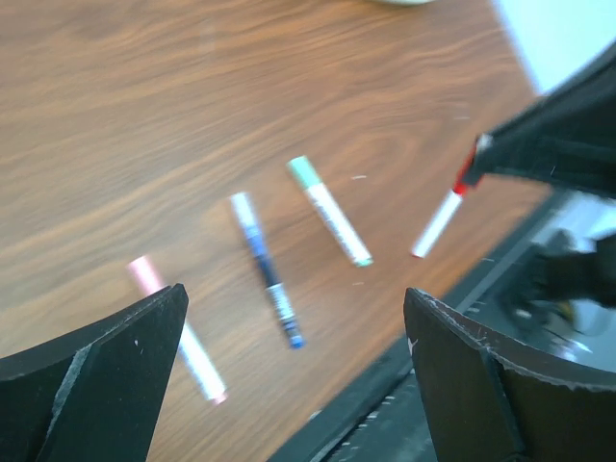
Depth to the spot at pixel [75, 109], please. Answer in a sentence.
In camera coordinates, the spot at pixel [75, 109] has a depth of 27.5 cm.

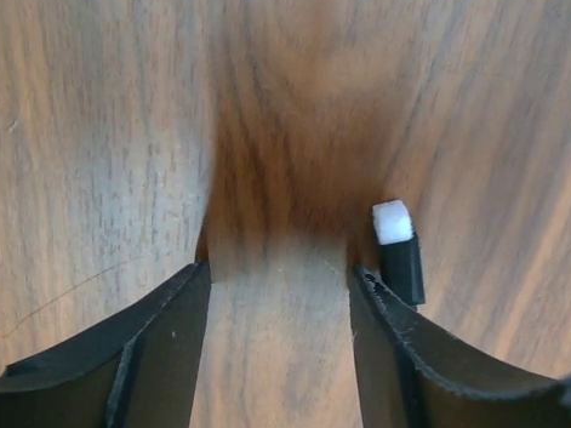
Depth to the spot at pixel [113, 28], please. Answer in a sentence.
In camera coordinates, the spot at pixel [113, 28] has a depth of 12.4 cm.

